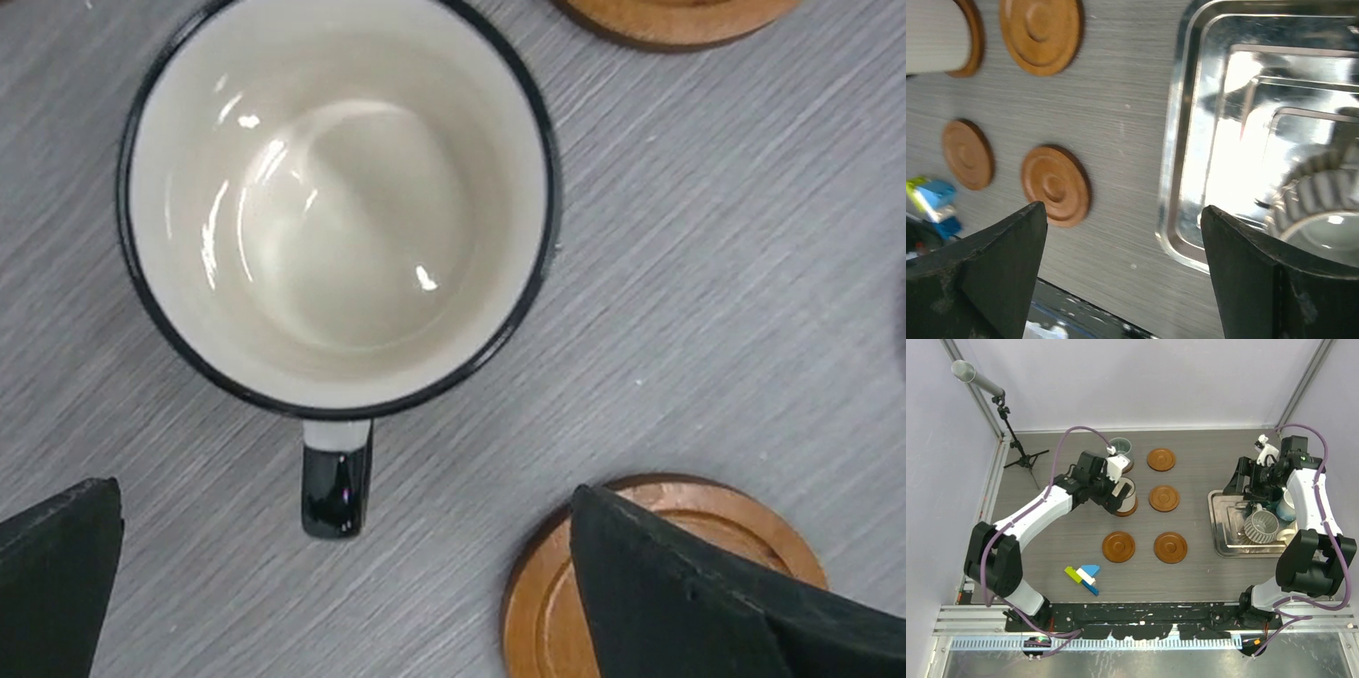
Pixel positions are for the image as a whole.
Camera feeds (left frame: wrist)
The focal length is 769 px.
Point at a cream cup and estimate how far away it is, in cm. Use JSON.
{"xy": [341, 188], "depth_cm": 15.7}
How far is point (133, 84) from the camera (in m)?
0.251
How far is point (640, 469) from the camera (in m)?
0.259
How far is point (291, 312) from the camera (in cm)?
16.0
